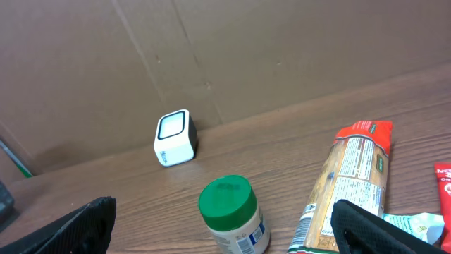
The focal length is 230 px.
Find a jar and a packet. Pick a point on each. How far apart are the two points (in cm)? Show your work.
Jar: pixel (229, 207), depth ≈ 24.2 cm
Packet: pixel (351, 180), depth ≈ 25.8 cm
Gap in the image plane ≈ 14.1 cm
Depth gap = 25.8 − 24.2 = 1.6 cm
Total distance = √(gap in the image plane² + depth gap²) = √(14.1² + 1.6²) = 14.2 cm
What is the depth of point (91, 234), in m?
0.080
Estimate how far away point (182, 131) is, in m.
0.531
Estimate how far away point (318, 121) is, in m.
0.488
